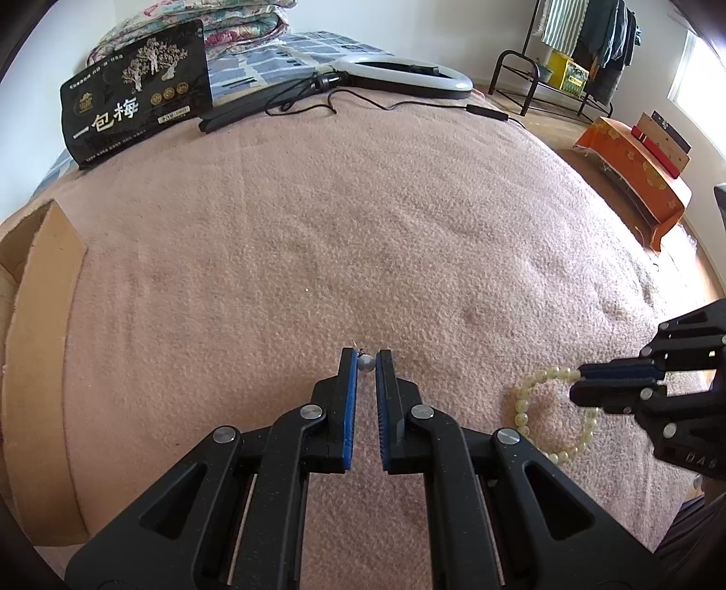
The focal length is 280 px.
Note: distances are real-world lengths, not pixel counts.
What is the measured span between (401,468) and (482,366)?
0.09m

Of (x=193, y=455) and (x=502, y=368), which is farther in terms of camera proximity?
(x=502, y=368)

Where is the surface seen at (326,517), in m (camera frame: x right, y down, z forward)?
(-0.017, 0.103, 0.092)

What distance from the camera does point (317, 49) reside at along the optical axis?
0.61 metres

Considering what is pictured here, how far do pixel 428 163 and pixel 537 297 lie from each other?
0.15m

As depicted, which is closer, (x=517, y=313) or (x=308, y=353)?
(x=308, y=353)

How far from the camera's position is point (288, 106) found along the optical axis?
0.29 m

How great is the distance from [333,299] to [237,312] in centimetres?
5.4

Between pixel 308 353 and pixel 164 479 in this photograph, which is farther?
pixel 308 353

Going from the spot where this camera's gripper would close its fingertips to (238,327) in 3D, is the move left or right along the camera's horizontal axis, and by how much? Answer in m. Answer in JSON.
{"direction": "left", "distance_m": 0.067}

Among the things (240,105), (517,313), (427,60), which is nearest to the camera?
(517,313)

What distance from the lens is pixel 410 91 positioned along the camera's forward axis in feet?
1.09

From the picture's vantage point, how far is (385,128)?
26.8cm

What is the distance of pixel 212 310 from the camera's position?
14.2cm

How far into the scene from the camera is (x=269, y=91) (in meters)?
0.28

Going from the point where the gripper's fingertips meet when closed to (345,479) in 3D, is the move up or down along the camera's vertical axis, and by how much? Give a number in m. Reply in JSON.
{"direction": "down", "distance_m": 0.052}

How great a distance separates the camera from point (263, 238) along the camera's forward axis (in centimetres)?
17.2

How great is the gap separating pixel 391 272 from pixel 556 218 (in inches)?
7.08

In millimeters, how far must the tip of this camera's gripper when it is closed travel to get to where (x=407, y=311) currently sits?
38

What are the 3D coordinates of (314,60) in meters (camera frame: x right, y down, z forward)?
(-0.119, -0.543, 0.504)

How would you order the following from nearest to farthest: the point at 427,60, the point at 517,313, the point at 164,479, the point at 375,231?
the point at 164,479
the point at 517,313
the point at 375,231
the point at 427,60

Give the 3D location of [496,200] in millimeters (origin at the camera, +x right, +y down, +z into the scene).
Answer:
(113, -73, 214)

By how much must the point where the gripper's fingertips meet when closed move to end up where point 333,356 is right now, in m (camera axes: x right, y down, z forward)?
(-0.015, 0.000, 0.005)

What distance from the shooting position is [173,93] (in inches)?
9.21

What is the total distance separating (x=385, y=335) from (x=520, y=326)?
0.278 feet

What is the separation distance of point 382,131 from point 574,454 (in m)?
0.32

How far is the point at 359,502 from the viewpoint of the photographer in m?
0.10
